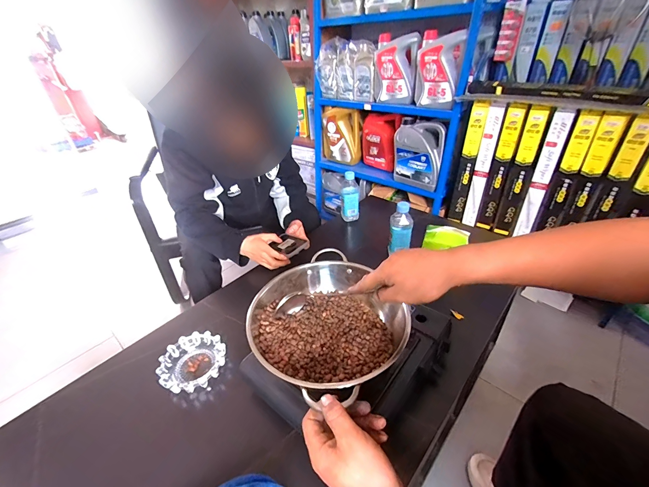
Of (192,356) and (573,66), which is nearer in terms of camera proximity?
(192,356)

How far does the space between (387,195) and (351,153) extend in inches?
11.51

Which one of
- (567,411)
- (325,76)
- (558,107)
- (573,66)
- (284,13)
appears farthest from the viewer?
(284,13)

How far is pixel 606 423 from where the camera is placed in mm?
465

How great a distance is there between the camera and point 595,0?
0.898 m

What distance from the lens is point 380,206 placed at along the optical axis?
119.4 centimetres

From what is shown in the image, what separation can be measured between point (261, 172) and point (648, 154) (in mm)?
1149

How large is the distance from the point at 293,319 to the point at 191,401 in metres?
0.266

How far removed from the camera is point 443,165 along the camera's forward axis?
1.270 m

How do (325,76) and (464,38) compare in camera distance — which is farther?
(325,76)

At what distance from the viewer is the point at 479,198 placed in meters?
1.229

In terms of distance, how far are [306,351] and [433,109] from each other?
1.090 m

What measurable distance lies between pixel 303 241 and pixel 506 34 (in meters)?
1.027

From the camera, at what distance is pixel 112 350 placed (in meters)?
1.255

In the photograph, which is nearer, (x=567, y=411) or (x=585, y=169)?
(x=567, y=411)

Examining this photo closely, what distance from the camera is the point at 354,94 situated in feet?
4.587

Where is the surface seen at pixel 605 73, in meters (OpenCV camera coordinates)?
(0.932, -0.564, 0.999)

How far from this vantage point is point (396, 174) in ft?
4.605

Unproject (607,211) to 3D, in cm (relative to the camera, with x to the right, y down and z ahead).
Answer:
(94.0, -10.5, 99.9)

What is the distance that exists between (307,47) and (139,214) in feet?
3.711

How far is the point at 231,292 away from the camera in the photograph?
86.9 cm

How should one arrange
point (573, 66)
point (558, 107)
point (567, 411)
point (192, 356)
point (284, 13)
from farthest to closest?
point (284, 13) > point (573, 66) > point (558, 107) > point (192, 356) > point (567, 411)

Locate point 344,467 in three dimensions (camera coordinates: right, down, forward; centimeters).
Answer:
(2.1, 22.6, 30.4)
